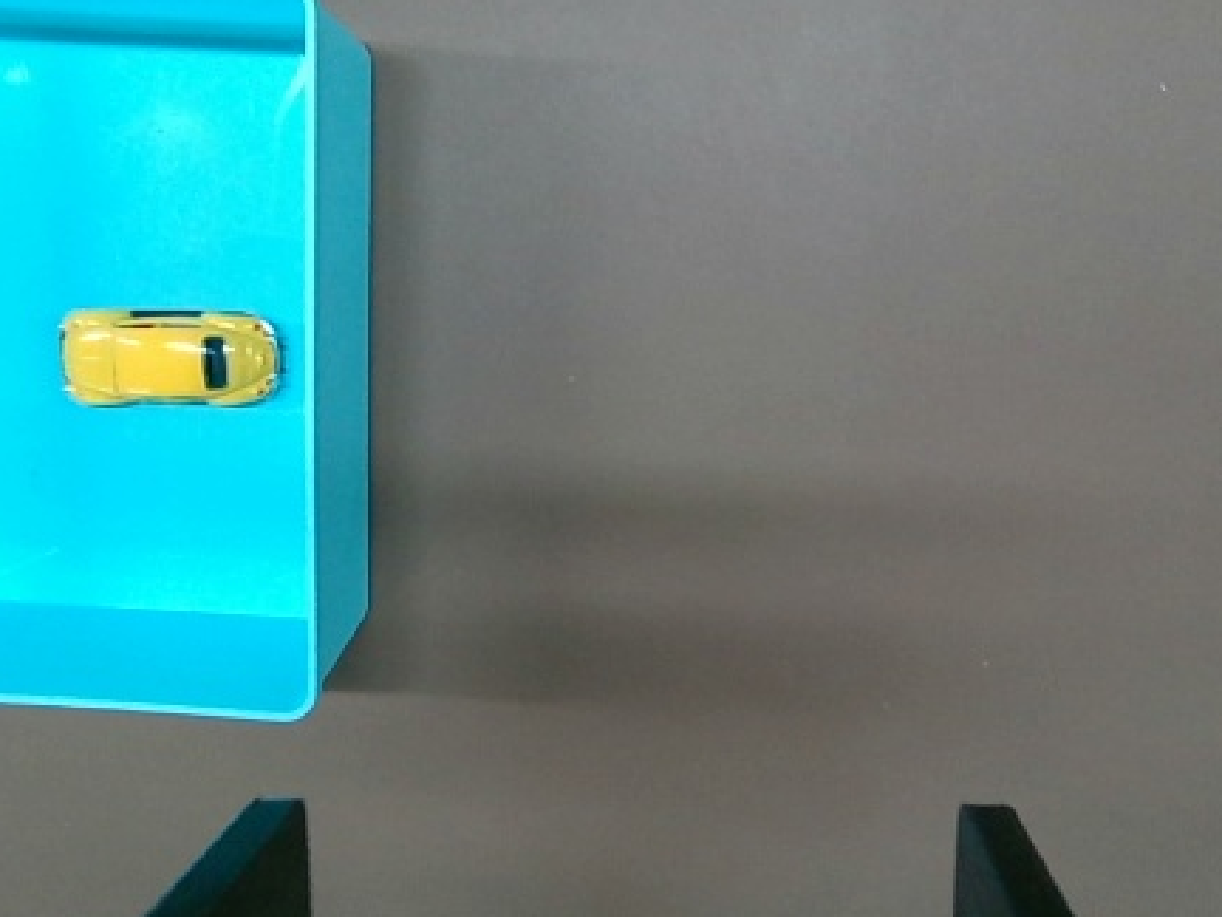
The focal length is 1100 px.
estimated width of the small yellow car - 43 mm.
length of the small yellow car - 104 mm.
the small yellow car @ (171, 363)–the bin @ (338, 341) distance - 96 mm.
measured depth of the small yellow car - 532 mm.
the bin depth estimate - 504 mm.
